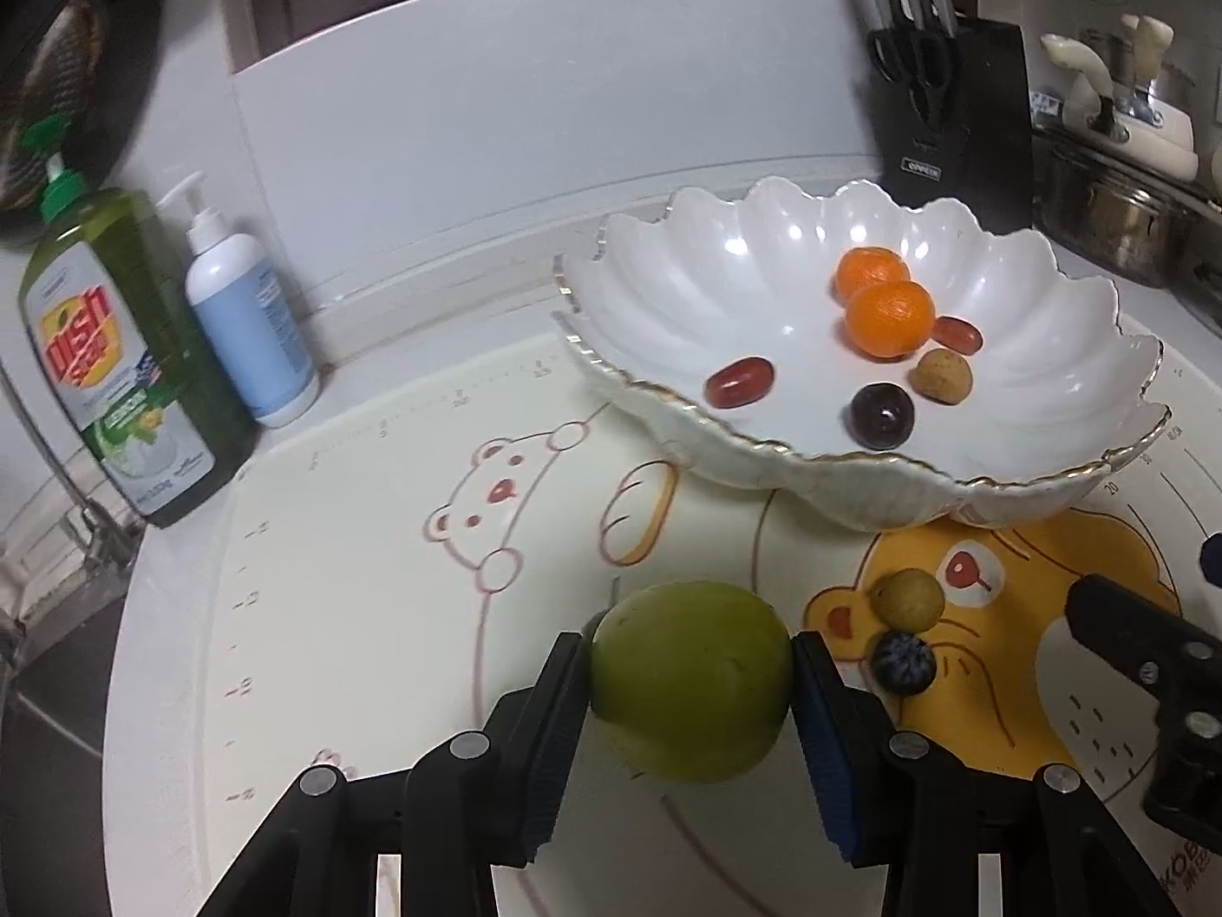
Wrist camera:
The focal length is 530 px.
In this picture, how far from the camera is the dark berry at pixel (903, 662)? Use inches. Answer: Close to 5.8 inches.
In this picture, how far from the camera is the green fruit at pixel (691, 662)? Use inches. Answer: Close to 3.9 inches.
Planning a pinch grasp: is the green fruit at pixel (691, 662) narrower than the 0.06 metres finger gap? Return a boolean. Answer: true
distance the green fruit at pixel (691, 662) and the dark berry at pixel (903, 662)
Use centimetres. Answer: Just about 8.2 centimetres.
